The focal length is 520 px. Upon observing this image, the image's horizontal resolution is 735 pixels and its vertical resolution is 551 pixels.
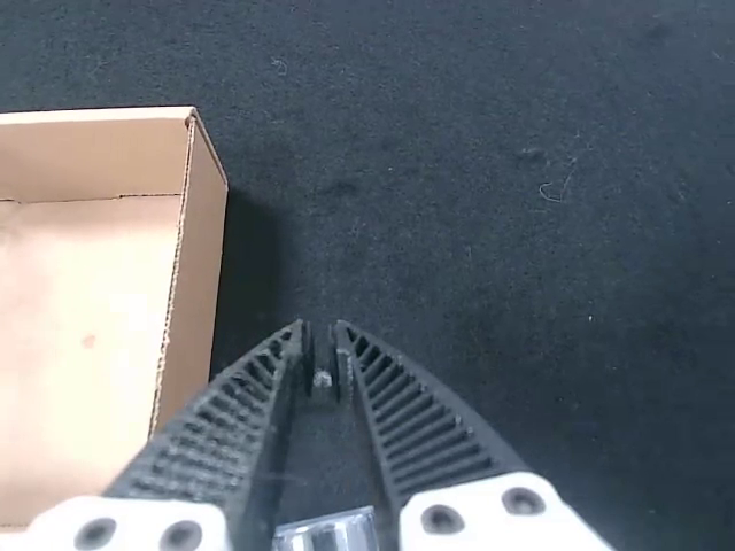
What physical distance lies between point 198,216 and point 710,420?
0.202m

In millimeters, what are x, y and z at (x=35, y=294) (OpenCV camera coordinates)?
(-141, 10, 226)

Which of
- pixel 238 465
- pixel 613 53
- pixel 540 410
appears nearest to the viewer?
pixel 238 465

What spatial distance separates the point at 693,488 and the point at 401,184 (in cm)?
16.2

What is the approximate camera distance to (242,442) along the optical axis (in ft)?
0.307

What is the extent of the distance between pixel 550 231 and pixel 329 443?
12.8cm

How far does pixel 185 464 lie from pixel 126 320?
5.75 inches

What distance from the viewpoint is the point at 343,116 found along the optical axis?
25.9 cm

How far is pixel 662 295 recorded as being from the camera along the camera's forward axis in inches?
8.30

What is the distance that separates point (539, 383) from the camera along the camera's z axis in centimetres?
19.8

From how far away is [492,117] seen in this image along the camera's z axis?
25.3cm

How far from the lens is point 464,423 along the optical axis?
3.78 inches

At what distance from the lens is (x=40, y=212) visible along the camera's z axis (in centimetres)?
24.4

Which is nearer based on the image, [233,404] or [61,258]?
[233,404]

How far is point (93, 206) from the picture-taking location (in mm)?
243

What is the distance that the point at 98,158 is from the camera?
0.219 m

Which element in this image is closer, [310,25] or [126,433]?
[126,433]

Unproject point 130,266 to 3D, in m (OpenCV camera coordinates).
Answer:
(-0.100, -0.002, 0.228)

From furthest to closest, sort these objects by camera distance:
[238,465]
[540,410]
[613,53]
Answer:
[613,53], [540,410], [238,465]

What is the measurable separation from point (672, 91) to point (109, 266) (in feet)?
0.907

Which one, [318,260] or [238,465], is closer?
[238,465]

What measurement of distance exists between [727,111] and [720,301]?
0.101m

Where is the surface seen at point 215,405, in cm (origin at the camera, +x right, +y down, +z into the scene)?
(-2.8, 2.7, 10.3)
